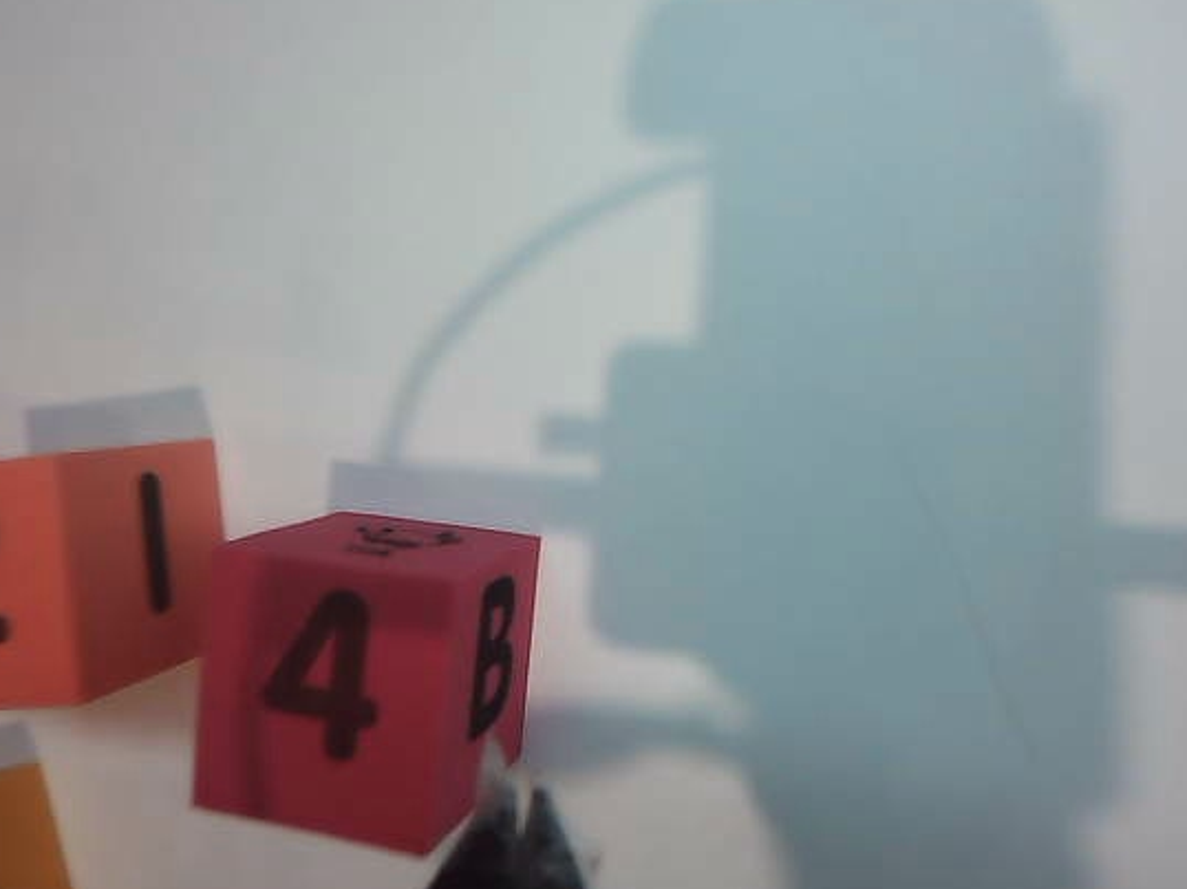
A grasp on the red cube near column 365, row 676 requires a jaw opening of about 7 cm.
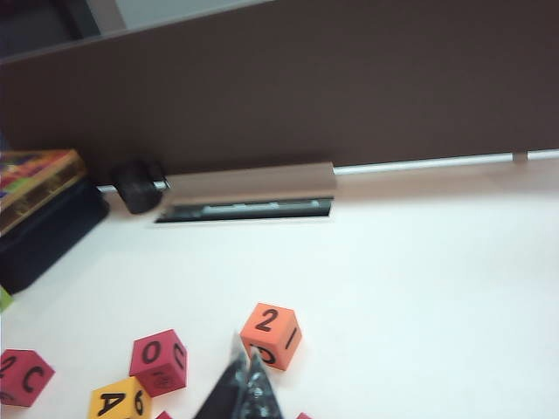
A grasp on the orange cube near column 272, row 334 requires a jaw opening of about 7 cm.
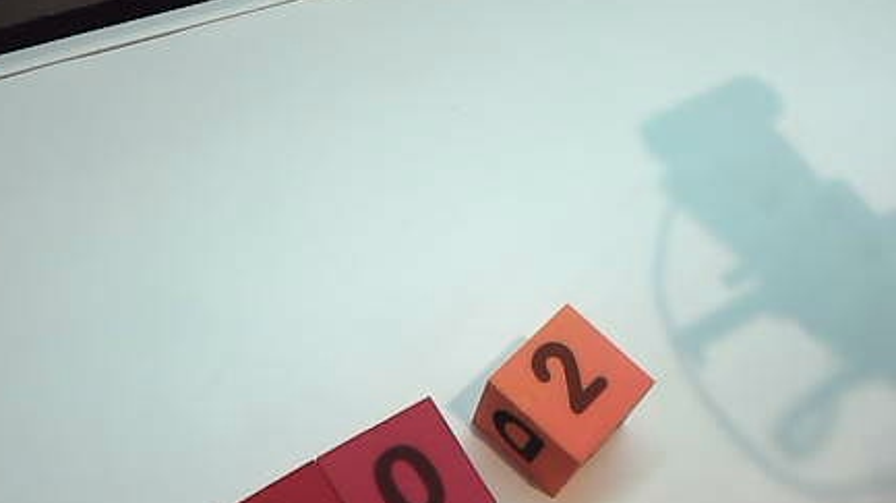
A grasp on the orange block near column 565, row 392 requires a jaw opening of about 7 cm.
